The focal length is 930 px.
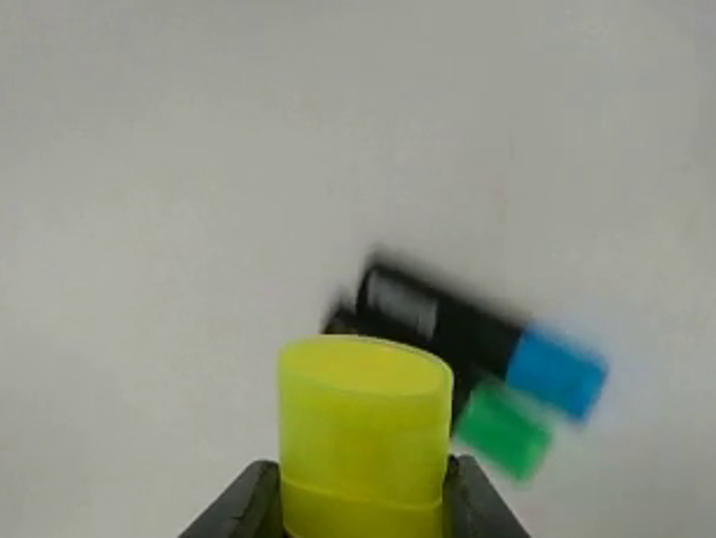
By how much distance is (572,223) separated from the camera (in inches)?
13.29

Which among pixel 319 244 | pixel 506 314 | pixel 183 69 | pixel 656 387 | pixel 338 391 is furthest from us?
pixel 183 69

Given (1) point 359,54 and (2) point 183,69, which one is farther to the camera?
(2) point 183,69

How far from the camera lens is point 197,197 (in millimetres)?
423

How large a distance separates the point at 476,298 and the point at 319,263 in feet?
0.239

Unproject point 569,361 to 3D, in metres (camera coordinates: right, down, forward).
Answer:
(0.077, 0.033, 0.330)

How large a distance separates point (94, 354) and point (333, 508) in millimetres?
359

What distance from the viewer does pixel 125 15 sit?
432mm

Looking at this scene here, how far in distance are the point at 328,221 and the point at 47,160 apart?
0.536ft

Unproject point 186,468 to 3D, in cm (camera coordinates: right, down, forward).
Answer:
(-8.3, 9.7, 44.6)

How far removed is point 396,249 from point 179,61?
0.436 ft

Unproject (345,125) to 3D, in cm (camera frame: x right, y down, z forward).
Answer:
(-0.5, -5.7, 38.1)

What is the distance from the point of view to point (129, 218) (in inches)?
17.54

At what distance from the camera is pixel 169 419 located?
17.63 inches

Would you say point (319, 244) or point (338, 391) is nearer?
point (338, 391)

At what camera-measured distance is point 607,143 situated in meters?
0.328

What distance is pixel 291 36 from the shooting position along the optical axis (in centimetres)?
39.0

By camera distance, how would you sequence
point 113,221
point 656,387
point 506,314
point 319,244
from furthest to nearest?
point 113,221
point 319,244
point 506,314
point 656,387

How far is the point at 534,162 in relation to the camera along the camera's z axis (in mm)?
343

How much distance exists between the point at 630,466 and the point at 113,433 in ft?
0.859

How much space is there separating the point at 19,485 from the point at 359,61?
1.004 ft

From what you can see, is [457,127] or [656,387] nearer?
[656,387]

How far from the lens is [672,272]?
32.1 cm
